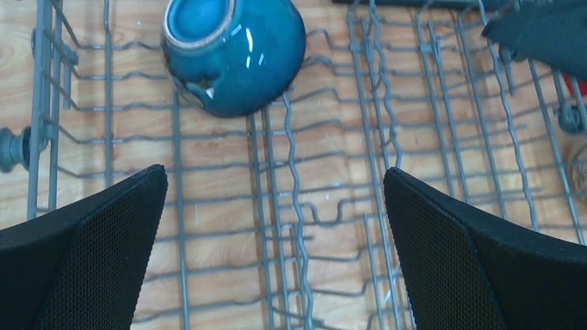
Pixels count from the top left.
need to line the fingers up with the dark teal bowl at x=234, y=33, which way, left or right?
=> Left.
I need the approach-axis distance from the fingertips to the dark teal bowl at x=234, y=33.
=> 5 inches.
